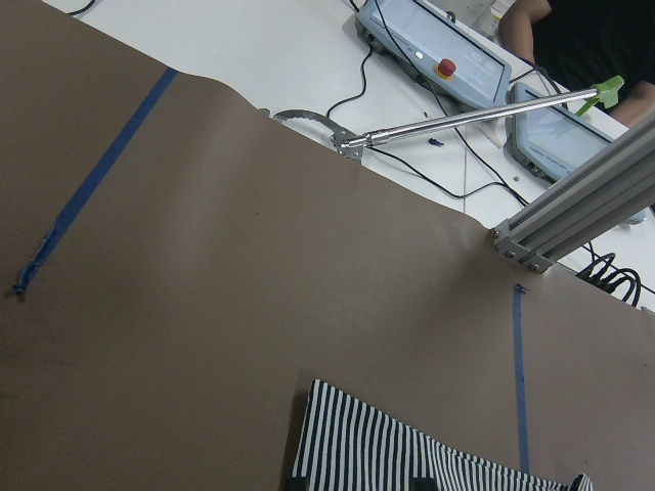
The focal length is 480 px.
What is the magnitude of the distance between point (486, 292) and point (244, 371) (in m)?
0.266

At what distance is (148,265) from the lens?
33.7cm

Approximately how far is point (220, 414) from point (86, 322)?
103mm

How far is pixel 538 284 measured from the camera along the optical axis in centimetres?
51.8

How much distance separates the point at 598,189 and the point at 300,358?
0.995 feet

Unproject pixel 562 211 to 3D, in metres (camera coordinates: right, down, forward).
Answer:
(0.221, -0.035, 0.450)

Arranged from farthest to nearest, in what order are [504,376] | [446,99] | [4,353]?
[446,99], [504,376], [4,353]

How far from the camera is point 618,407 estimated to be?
1.567 feet

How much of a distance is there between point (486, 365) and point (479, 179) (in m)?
0.411

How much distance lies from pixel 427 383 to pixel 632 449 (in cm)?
23.8

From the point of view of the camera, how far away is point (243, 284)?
0.362 metres

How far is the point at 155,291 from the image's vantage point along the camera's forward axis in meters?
0.330

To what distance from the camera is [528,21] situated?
4.406ft

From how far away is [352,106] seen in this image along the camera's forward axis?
0.716 meters

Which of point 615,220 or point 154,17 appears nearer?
point 615,220

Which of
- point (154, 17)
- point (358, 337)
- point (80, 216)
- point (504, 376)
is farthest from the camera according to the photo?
point (154, 17)

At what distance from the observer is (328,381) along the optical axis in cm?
35.4

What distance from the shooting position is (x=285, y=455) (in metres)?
0.314

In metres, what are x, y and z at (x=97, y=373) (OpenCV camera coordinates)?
(-0.140, 0.076, 0.288)

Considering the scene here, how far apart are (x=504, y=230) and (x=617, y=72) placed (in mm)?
1173

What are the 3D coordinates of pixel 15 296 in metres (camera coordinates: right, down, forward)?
(-0.191, 0.029, 0.290)

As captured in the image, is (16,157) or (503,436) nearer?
(16,157)

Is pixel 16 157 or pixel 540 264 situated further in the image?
pixel 540 264
